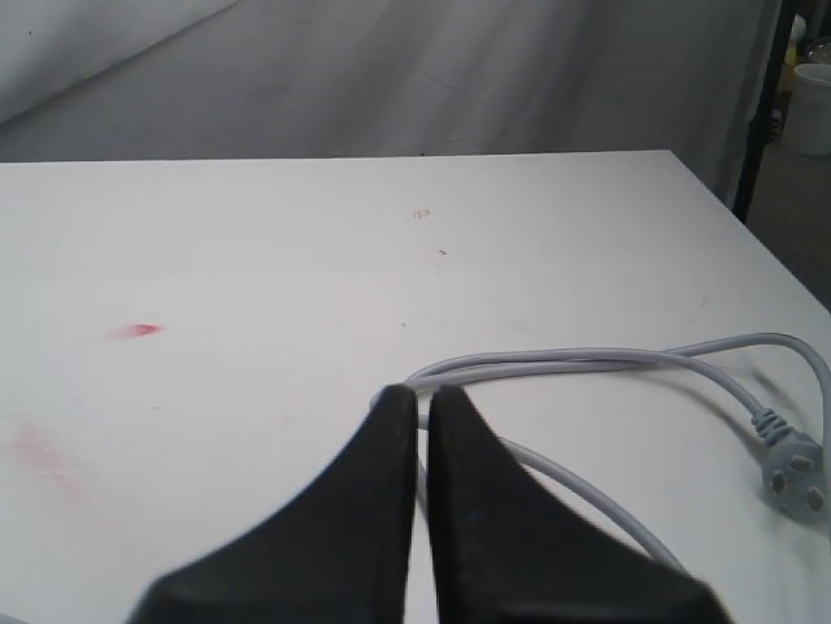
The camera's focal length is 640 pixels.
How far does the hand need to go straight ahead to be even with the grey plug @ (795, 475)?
approximately 0.155 m

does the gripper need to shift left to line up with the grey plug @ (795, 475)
no

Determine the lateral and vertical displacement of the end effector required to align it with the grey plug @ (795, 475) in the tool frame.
right: 0.182 m and down: 0.120 m

